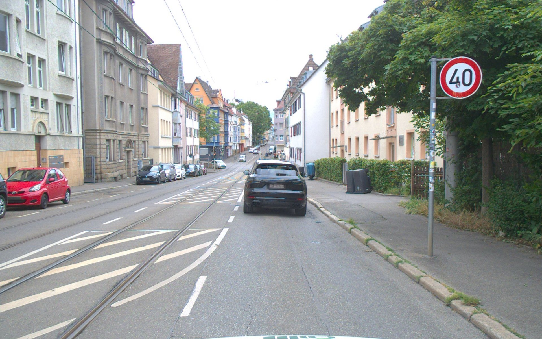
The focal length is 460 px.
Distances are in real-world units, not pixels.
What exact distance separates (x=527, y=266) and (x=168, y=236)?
22.2 feet

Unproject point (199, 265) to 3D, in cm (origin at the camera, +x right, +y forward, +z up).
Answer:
(-116, 690, -142)

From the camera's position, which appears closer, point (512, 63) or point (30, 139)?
point (512, 63)

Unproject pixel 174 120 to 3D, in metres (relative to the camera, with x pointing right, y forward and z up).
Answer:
(-13.78, 62.08, 5.95)

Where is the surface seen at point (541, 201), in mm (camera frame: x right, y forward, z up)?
(4084, 6995, -514)

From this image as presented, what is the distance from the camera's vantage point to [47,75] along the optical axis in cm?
2502

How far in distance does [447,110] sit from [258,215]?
19.3 ft

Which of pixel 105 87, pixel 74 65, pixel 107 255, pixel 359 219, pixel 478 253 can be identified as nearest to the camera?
pixel 478 253

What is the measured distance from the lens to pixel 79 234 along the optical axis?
33.3 feet

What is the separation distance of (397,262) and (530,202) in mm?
2631

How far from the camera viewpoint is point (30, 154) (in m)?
22.7

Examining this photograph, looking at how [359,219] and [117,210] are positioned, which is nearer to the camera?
[359,219]

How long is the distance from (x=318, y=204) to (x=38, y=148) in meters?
16.6

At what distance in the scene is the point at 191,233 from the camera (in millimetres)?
9922

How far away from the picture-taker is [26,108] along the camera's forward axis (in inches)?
890

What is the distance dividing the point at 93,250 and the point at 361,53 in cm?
659

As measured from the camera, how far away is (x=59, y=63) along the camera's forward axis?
2589 cm

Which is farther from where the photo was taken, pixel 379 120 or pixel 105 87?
pixel 105 87

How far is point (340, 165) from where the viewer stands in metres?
28.8

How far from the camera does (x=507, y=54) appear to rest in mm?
8204

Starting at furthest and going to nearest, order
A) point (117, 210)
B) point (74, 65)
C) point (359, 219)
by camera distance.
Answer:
point (74, 65), point (117, 210), point (359, 219)

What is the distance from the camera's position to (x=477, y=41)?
705cm

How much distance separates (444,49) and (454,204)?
4.73 m
